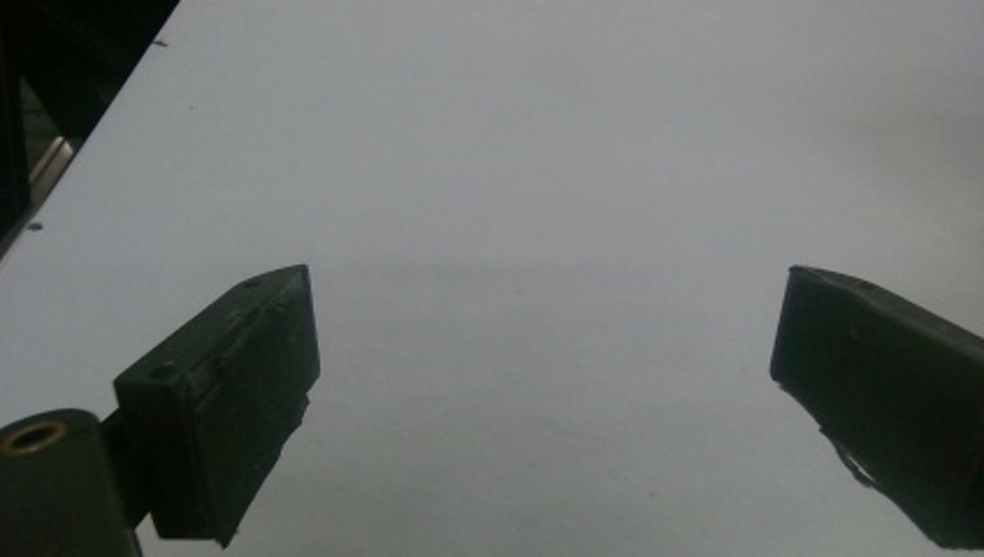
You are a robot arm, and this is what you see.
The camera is 12.4 cm above the tabletop.
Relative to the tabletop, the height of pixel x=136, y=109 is 0.0 cm.
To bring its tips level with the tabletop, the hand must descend 3.6 cm.
